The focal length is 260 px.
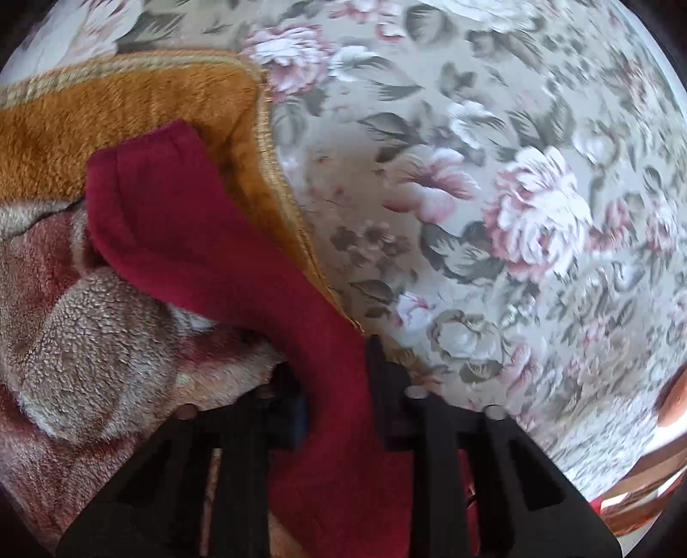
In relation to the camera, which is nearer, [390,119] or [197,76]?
[197,76]

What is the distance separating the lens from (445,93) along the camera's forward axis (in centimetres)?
14.5

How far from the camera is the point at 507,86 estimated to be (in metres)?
0.136

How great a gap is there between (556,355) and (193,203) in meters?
0.341

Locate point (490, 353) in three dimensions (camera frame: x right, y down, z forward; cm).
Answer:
(13.7, 6.5, 20.7)

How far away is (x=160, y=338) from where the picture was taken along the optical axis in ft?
0.306

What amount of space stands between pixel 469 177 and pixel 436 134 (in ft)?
0.126

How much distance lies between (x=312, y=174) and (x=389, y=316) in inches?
5.02

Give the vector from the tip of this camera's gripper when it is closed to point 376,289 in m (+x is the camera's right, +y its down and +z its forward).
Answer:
(0.029, -0.028, 0.079)

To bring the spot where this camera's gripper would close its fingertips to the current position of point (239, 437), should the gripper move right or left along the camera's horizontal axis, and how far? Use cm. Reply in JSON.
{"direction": "left", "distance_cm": 2.8}

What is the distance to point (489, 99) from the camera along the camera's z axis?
0.469 ft

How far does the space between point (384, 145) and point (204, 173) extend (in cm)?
11.8

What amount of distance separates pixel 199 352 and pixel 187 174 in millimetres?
92

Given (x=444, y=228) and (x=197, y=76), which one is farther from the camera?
(x=444, y=228)

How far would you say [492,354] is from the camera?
0.680 feet

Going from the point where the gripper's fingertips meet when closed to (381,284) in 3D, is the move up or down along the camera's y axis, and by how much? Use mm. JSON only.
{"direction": "up", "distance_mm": 32}

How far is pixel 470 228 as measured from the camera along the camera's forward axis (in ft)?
0.579

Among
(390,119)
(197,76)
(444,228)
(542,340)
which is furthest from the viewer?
(542,340)

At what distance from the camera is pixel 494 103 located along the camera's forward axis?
14.4 centimetres

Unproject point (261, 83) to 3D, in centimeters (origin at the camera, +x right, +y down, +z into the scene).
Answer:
(-5.8, -14.6, 14.9)

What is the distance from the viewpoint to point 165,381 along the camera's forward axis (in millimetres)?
93

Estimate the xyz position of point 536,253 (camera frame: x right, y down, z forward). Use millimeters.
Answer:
(166, -23, 178)

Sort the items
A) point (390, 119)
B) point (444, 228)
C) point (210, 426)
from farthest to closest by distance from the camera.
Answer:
1. point (444, 228)
2. point (390, 119)
3. point (210, 426)

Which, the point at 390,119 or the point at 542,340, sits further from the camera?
the point at 542,340

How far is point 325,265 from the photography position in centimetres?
21.3

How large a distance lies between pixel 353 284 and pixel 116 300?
169mm

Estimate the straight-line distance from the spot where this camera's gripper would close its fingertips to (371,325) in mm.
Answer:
99
